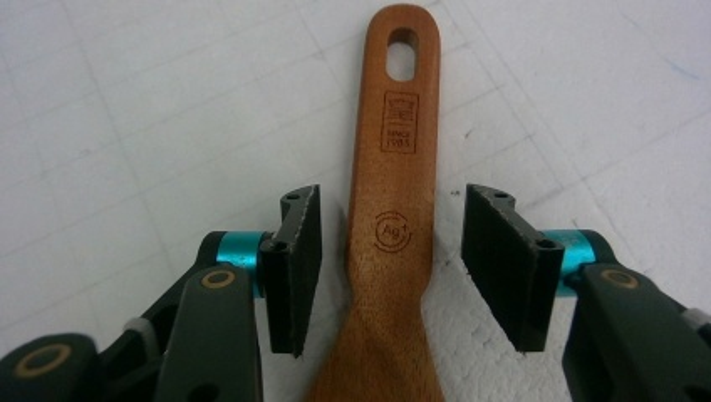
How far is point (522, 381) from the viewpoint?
10.4 centimetres

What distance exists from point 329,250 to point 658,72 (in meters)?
0.131

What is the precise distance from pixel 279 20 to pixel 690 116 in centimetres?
14.6

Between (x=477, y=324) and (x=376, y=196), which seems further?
(x=477, y=324)

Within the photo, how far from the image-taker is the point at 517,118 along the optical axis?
122mm

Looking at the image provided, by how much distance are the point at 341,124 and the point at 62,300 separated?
0.097 meters

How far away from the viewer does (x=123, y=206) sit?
11.1cm

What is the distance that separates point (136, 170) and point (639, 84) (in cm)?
17.2

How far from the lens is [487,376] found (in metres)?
0.104

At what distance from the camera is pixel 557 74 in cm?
12.6

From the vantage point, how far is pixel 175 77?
120 millimetres

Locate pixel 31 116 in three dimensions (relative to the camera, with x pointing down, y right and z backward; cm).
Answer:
(-2.7, -10.3, -11.5)

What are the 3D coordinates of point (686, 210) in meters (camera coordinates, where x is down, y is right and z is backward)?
(0.003, 0.108, -0.118)

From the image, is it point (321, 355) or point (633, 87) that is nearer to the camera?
point (321, 355)

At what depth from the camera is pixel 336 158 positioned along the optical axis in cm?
11.6

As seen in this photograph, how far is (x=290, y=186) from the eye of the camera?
11.4cm

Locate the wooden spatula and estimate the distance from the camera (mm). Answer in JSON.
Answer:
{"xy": [394, 208], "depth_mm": 85}
